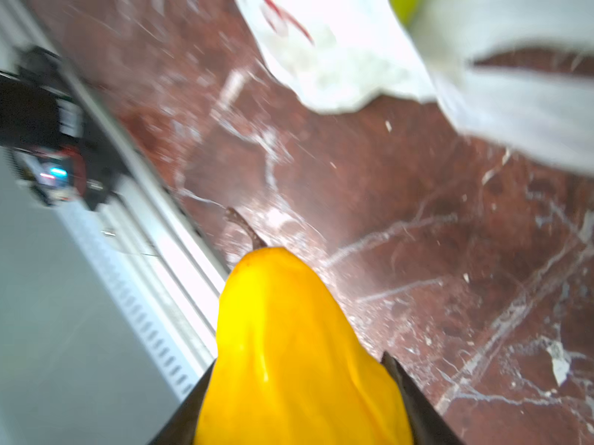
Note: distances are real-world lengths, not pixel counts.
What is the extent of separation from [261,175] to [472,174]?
0.544 feet

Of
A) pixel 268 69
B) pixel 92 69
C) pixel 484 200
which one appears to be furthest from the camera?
pixel 92 69

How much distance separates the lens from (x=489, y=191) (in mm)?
171

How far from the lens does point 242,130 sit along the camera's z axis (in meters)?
0.232

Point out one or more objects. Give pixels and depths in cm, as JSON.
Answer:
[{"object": "short brown stem", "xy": [247, 228], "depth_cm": 23.7}]

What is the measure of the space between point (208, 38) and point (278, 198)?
15.8cm

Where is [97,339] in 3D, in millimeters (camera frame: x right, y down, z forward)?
(-246, 135, 314)

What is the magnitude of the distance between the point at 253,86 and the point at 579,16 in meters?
0.226

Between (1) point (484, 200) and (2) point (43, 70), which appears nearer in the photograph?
(1) point (484, 200)

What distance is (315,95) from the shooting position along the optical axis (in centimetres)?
20.8

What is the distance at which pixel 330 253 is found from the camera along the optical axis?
0.211 metres

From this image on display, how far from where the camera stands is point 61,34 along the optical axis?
0.307 meters

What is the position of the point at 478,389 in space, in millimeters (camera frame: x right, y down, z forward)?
(134, 115, 179)

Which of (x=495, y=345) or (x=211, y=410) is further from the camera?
(x=495, y=345)

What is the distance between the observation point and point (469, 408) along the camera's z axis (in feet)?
0.597

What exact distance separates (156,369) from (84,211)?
0.195m

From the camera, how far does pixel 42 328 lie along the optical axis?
0.350 meters

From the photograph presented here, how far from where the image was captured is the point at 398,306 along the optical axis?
195 millimetres
